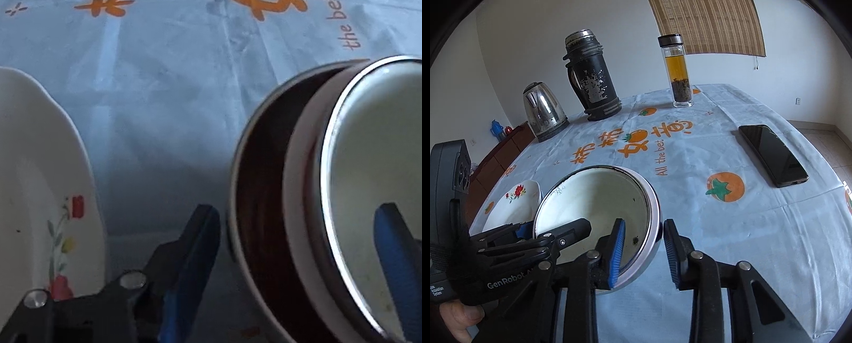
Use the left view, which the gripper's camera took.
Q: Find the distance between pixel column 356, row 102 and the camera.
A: Its depth is about 0.105 meters.
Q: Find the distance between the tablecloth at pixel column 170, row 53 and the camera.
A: Its depth is about 0.211 meters.
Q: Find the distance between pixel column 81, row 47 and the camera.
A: Its depth is about 0.211 meters.
